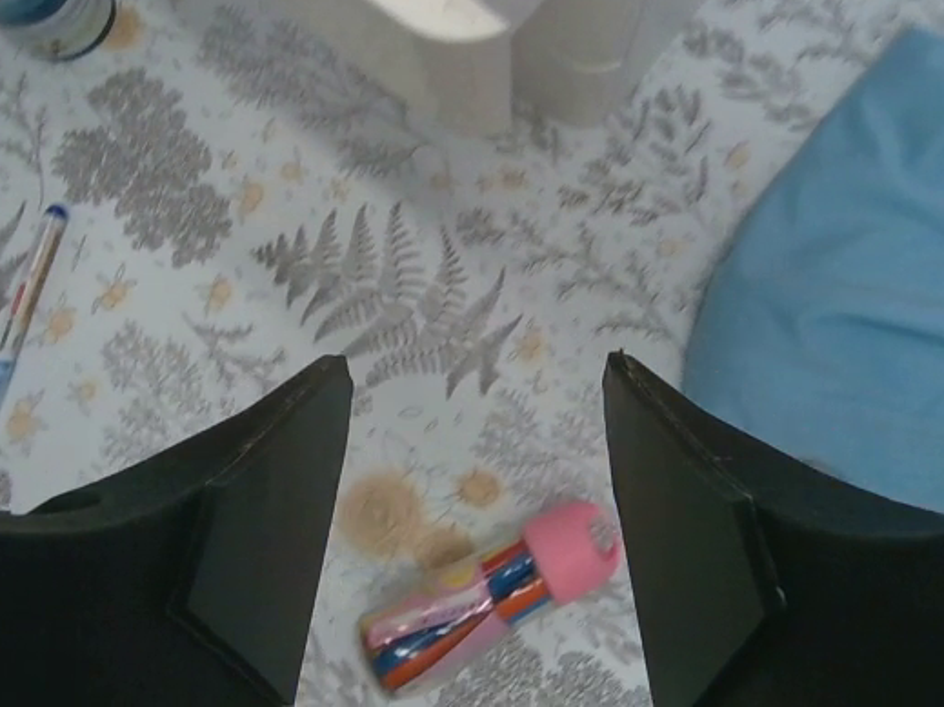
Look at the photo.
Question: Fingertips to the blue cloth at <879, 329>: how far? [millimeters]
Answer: 272 mm.

